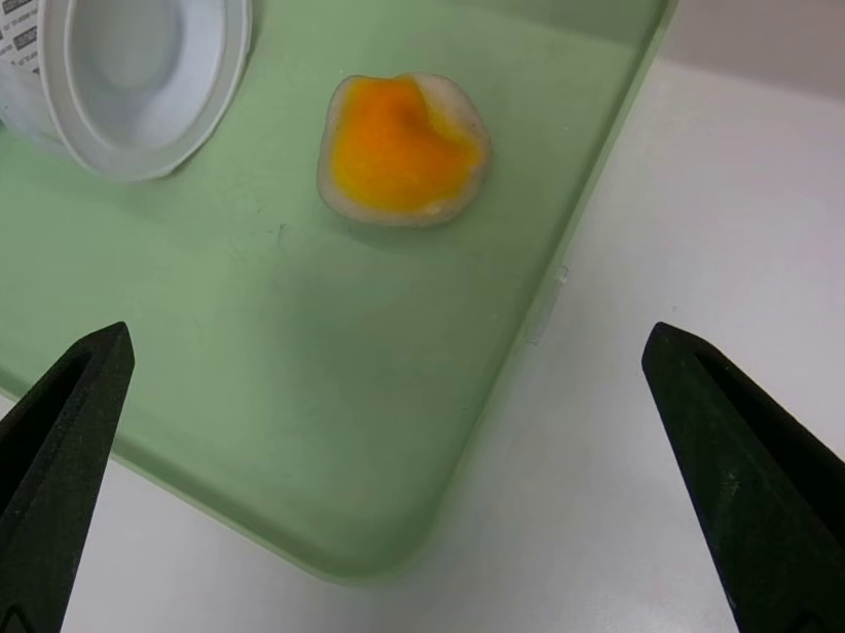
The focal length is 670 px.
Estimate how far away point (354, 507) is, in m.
0.253
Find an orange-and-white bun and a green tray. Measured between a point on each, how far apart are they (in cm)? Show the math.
Orange-and-white bun: pixel (407, 145), depth ≈ 22.5 cm
Green tray: pixel (329, 330), depth ≈ 26.5 cm
Difference in the image plane ≈ 6.5 cm
Depth difference = 26.5 - 22.5 = 4.0 cm
Distance = sqrt(difference in the image plane^2 + depth difference^2) = sqrt(6.5^2 + 4.0^2) = 7.6 cm
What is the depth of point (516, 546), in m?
0.235
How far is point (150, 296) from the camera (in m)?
0.291
